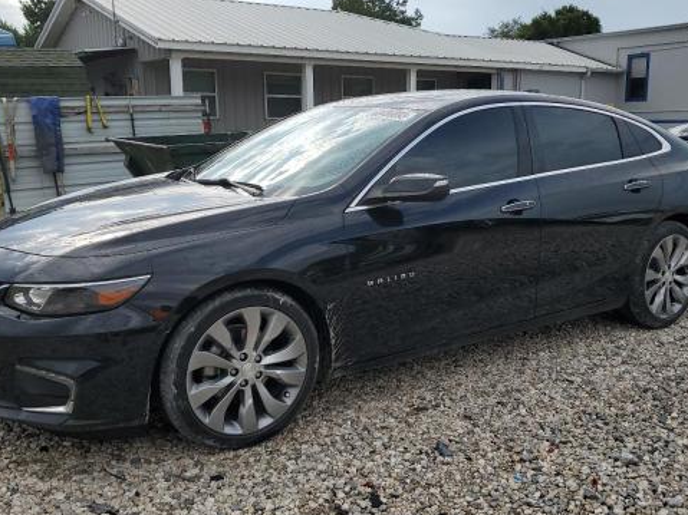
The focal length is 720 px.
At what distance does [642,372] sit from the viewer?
4.18 m

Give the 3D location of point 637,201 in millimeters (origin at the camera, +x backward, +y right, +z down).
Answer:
(-4596, 1865, -356)

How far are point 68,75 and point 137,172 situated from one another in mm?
7017

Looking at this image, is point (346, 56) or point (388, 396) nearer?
point (388, 396)

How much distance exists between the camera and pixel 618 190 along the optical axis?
4.52m

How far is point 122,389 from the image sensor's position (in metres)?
2.99

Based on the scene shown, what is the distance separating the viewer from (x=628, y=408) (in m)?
3.71

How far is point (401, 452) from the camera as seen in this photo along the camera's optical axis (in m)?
3.27

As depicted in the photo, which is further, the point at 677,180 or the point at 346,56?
the point at 346,56

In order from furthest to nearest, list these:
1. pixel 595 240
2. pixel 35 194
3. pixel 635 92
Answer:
1. pixel 635 92
2. pixel 35 194
3. pixel 595 240

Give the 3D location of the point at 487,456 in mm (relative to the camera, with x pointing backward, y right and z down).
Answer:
(-3224, 645, 897)

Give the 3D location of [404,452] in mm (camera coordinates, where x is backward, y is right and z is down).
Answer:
(-3272, 275, 890)

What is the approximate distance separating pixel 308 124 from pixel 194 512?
8.03 ft

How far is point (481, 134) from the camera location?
4.06m

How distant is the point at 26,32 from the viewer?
44387 millimetres

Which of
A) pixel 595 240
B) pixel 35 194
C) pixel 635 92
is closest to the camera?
pixel 595 240

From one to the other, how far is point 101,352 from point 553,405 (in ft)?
7.45

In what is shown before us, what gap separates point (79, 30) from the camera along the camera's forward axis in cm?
2050

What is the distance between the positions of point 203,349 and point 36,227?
106 centimetres

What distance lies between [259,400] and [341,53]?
14.9 metres

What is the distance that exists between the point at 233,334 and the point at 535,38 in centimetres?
4329

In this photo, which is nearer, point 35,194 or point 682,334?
point 682,334

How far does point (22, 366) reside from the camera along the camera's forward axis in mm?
2919
